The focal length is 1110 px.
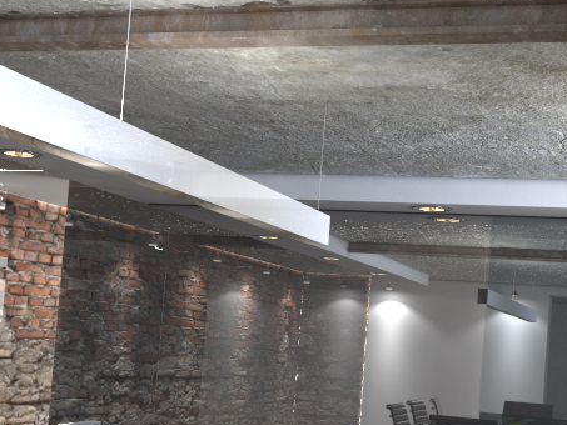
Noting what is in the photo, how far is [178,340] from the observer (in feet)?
21.2

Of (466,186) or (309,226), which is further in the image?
(466,186)

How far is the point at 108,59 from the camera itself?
147 inches

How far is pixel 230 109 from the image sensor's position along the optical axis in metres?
4.39

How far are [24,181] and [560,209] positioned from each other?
298 cm

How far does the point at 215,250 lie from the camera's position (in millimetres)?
6461

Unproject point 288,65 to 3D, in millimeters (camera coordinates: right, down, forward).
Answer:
(16, -476, 3643)

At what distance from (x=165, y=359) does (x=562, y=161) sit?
8.77ft

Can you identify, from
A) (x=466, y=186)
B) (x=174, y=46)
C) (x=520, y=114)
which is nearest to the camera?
(x=174, y=46)

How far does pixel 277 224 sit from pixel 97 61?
832mm

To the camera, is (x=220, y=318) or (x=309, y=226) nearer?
(x=309, y=226)

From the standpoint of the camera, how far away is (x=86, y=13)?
10.5 ft

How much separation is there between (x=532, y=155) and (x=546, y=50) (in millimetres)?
1702

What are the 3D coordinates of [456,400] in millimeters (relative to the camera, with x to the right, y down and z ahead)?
(924, 1008, 5890)

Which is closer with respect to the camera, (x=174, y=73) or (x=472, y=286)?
(x=174, y=73)

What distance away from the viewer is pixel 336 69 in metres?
3.64

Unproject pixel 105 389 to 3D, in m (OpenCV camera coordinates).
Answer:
(-1.06, 1.06, 6.57)

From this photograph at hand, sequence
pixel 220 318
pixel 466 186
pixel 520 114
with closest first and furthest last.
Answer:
pixel 520 114 → pixel 466 186 → pixel 220 318

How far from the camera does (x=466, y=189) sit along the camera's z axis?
18.4 feet

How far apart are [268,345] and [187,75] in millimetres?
2701

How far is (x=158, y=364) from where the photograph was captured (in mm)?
6483

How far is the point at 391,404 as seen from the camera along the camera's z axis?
6.00 metres

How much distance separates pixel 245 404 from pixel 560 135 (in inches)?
105
